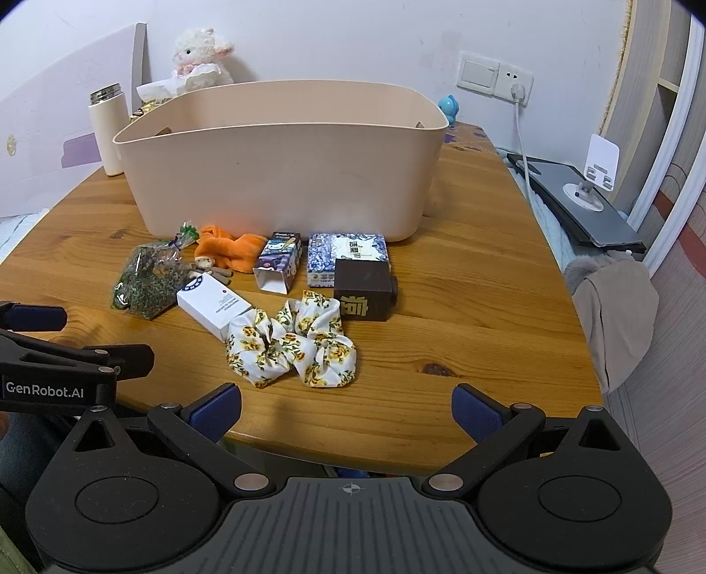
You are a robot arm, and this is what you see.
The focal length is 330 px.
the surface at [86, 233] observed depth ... 303mm
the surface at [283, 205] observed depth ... 253mm
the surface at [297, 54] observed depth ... 571mm
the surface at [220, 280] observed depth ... 254mm
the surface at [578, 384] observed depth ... 210mm
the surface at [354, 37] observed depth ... 531mm
